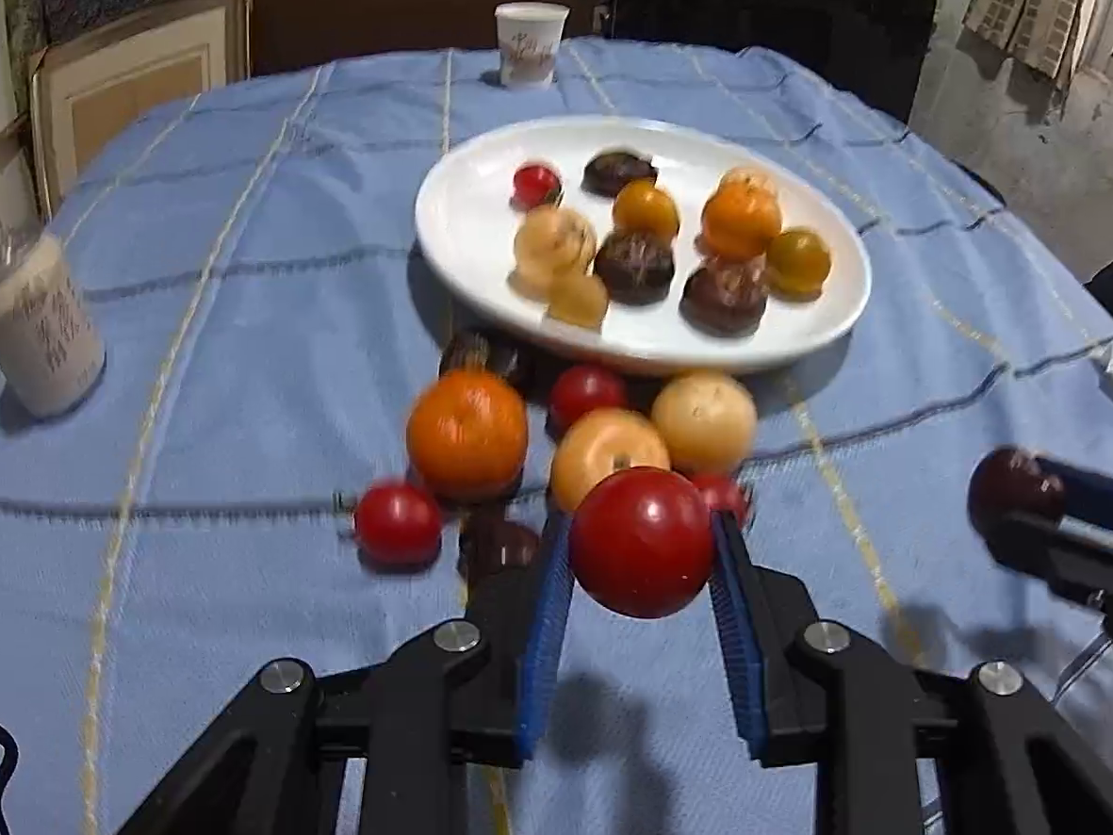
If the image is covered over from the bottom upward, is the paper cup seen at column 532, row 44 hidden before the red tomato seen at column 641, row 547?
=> No.
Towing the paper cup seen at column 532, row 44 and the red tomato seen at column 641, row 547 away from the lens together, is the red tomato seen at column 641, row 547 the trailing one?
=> Yes.
